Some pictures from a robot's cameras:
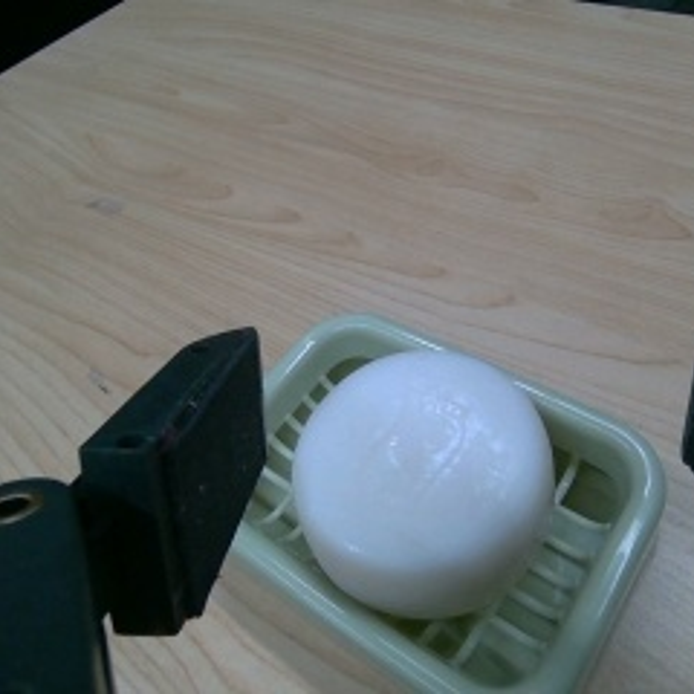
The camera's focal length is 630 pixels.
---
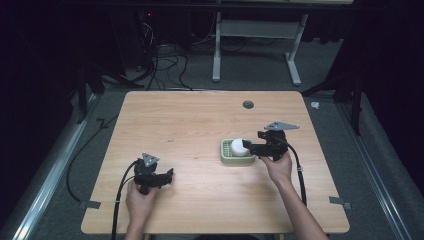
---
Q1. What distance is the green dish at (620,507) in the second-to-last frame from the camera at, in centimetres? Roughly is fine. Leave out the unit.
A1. 16

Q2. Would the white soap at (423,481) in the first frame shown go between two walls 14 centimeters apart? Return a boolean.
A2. true

